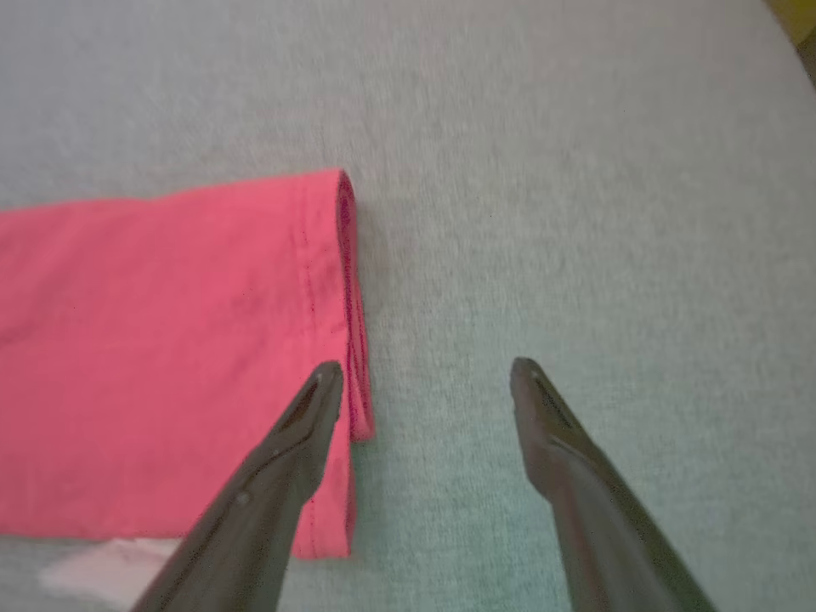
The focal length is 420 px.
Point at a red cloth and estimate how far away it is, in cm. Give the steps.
Location: (107, 332)
Opposite edges: (124, 200), (124, 536)
Span in pixels = 536 − 200 = 336 px
True span ≈ 12.5 cm
Depth = focal length × true span / span in pixels = 420 × 12.5 / 336 = 15.6 cm
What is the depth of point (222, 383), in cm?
14.4
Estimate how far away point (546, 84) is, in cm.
19.1
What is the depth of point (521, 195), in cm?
17.5
